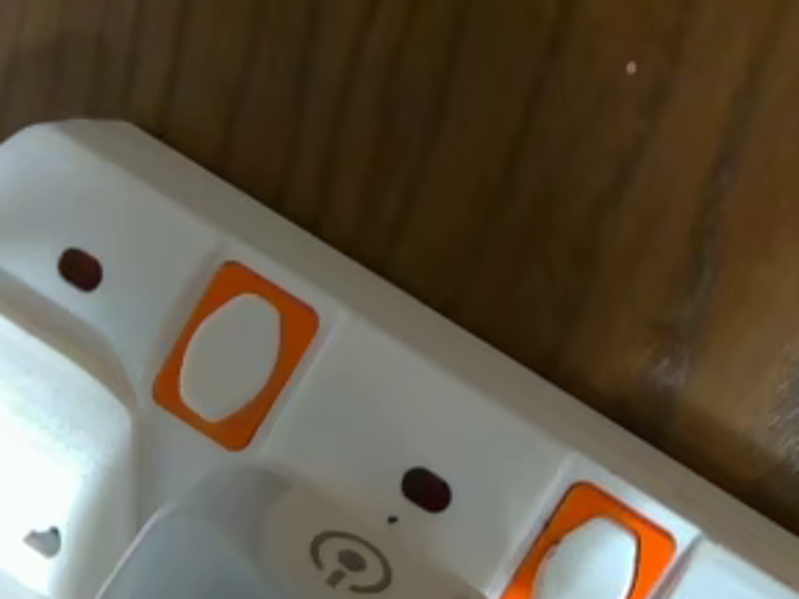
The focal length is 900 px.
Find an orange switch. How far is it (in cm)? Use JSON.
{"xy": [239, 353], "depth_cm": 12.0}
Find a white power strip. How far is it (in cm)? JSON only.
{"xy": [134, 345], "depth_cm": 12.3}
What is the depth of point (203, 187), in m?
0.130
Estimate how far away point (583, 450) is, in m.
0.118
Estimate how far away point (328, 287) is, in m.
0.120
